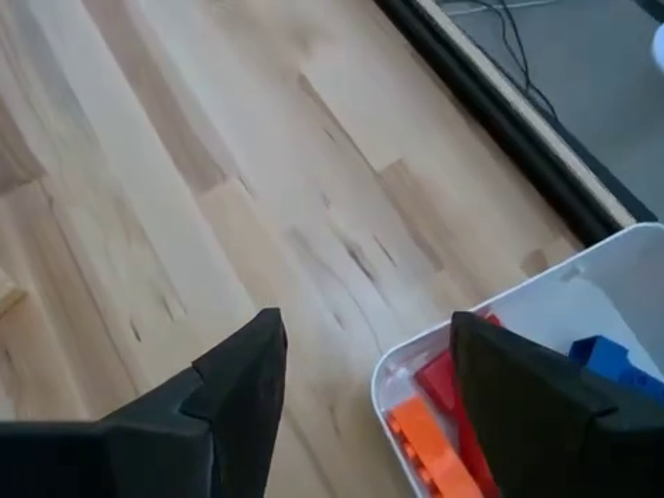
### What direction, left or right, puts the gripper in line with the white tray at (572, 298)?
Right.

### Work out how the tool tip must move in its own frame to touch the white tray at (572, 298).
Right: 158 mm, down: 84 mm, forward: 184 mm.

